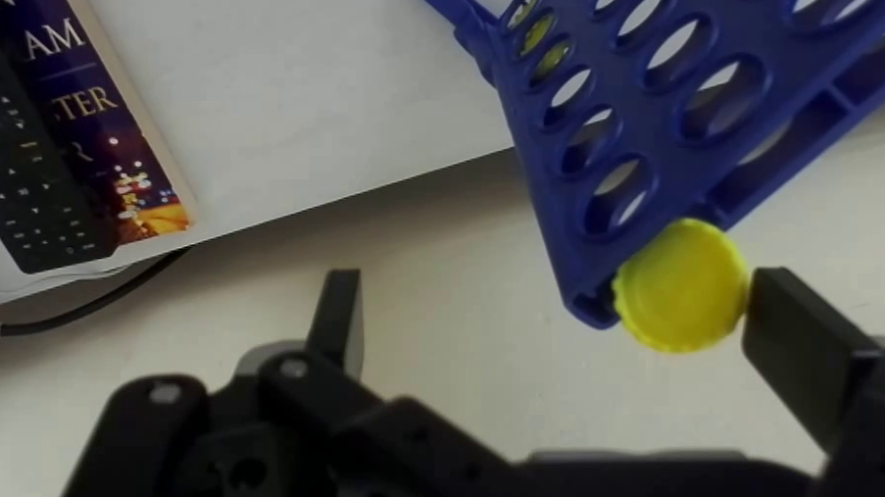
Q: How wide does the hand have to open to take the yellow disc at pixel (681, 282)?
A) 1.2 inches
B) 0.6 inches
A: A) 1.2 inches
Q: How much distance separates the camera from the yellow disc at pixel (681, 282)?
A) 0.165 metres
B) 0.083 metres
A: A) 0.165 metres
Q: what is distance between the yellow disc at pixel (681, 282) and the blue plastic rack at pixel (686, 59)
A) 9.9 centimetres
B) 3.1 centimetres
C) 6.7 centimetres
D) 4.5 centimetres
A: C) 6.7 centimetres
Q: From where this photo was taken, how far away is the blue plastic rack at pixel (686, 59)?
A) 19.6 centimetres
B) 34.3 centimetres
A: A) 19.6 centimetres
